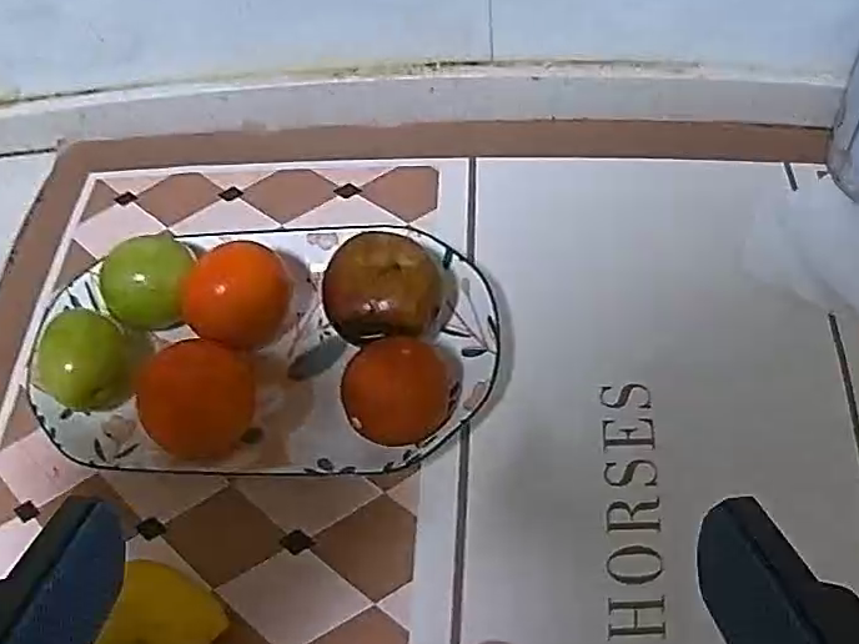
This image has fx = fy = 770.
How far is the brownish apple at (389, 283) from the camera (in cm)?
39.5
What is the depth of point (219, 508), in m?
0.392
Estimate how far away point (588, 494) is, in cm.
37.8
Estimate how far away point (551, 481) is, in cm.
38.5
